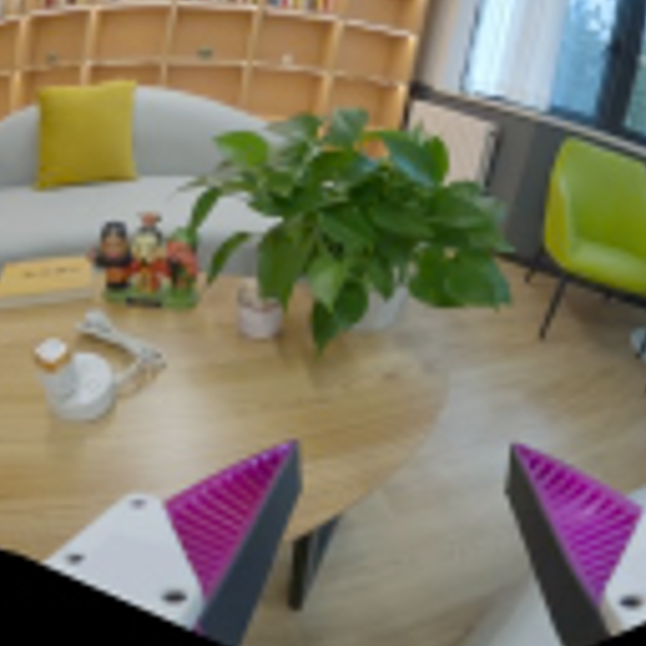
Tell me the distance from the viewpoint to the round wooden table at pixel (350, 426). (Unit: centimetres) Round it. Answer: roughly 53 centimeters
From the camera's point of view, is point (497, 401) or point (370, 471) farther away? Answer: point (497, 401)
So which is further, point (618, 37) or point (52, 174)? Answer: point (618, 37)
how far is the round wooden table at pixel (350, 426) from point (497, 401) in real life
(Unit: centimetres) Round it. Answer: roughly 95 centimeters
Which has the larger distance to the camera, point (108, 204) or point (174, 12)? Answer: point (174, 12)
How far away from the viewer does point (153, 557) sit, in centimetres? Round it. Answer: roughly 8 centimeters
